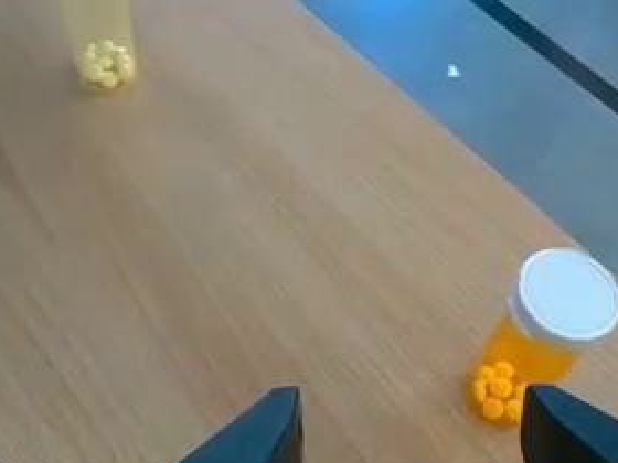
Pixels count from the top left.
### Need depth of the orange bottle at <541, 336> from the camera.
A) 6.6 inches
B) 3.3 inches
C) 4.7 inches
A)

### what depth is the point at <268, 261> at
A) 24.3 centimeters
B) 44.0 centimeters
A)

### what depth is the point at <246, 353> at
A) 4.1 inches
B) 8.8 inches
B)

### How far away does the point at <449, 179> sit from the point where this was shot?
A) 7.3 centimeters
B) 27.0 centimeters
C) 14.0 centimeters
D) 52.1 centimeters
B)

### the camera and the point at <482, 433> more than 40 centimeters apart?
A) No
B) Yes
A)

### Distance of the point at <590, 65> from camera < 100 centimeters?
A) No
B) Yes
A)

